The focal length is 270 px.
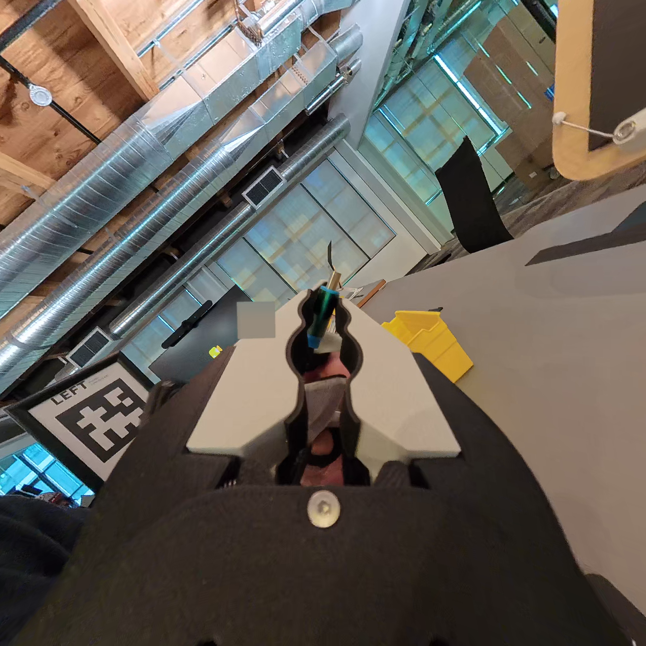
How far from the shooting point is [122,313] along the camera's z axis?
4.32 m

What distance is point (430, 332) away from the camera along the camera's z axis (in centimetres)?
40.3

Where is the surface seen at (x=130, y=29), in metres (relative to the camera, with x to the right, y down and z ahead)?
(-1.538, -2.337, 2.160)

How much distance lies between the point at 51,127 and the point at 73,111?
0.22 m

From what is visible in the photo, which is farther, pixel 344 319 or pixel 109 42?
pixel 109 42

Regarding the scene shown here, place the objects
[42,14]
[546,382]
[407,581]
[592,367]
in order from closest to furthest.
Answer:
1. [407,581]
2. [592,367]
3. [546,382]
4. [42,14]

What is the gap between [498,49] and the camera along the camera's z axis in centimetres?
271.3

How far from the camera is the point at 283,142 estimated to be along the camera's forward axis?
4552mm

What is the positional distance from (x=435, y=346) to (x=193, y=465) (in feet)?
1.31

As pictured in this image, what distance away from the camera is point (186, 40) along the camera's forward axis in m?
2.50

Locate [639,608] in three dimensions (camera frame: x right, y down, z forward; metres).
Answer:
(0.171, 0.155, 0.147)

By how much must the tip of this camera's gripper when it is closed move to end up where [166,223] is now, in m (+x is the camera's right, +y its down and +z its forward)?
(-1.818, -1.140, 2.986)

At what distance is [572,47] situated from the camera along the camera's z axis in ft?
0.81

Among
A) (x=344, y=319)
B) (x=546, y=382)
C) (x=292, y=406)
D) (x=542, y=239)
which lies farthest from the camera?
(x=542, y=239)

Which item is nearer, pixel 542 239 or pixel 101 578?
pixel 101 578

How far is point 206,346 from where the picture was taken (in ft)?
12.54

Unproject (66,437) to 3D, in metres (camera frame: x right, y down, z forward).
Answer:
(-0.575, 0.258, 0.608)

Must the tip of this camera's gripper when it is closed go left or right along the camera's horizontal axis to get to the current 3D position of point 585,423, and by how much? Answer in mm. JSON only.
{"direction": "right", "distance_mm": 231}

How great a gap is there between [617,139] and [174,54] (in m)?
3.69

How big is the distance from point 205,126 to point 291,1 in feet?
4.00

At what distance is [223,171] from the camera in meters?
3.17

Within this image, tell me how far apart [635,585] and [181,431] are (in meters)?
0.26

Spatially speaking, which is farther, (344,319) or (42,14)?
(42,14)

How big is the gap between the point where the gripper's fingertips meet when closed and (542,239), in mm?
673

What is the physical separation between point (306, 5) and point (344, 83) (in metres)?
1.30

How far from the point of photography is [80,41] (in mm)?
1995

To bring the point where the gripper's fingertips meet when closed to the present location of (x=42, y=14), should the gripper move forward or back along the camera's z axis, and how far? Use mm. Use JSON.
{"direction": "forward", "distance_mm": 1276}
